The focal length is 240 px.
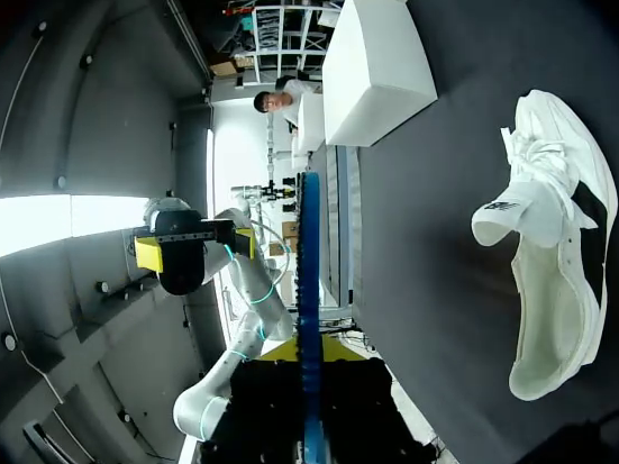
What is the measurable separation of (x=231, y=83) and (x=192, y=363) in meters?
6.34

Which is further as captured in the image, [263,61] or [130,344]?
[263,61]

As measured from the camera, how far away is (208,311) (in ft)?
15.24

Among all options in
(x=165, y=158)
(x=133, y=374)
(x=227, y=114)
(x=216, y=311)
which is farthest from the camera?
(x=216, y=311)

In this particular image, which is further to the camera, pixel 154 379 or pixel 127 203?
pixel 154 379

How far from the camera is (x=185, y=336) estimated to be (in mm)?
4397

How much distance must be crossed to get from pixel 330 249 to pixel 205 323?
449.4 cm

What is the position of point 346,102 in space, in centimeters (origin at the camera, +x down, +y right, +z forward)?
(-28.3, 7.9, 45.6)

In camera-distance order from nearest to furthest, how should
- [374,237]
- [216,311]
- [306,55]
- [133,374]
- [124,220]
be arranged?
[374,237] < [124,220] < [133,374] < [306,55] < [216,311]

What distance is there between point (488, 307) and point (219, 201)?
15.695 feet

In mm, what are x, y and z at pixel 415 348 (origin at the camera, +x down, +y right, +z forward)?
(271, 250, 466)

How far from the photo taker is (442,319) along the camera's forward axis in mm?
379

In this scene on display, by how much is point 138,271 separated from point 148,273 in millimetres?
302

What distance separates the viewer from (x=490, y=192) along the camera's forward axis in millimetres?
263

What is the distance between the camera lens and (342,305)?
1243 mm

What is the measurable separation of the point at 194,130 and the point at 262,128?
1483 mm

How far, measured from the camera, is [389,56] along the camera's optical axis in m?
0.32

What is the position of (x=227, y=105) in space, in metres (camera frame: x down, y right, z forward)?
(-2.744, -1.743, 4.323)

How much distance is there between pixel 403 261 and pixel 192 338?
18.318ft

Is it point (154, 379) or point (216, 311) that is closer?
point (154, 379)

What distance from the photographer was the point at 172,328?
12.772 ft

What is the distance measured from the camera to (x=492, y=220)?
0.363ft

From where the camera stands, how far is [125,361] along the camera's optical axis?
7.411 feet
